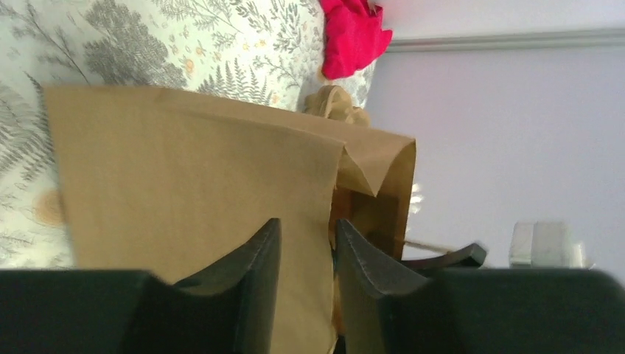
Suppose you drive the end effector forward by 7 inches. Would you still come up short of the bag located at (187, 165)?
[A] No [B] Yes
A
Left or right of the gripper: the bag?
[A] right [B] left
B
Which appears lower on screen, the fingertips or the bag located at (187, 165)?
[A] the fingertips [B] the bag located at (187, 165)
A
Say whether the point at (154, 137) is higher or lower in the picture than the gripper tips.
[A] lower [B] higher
B
